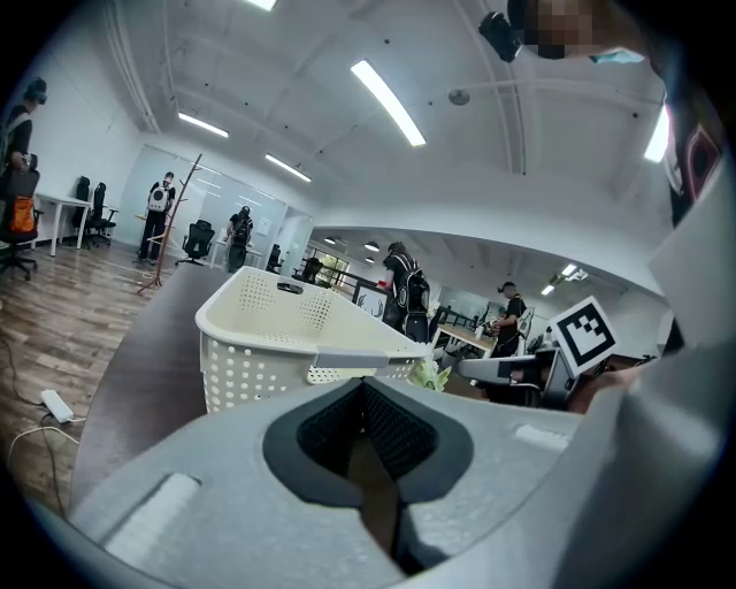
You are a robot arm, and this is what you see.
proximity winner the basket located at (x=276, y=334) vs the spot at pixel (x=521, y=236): The basket located at (x=276, y=334).
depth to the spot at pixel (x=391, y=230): 3.47 metres.
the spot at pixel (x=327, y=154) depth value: 3.61 metres.
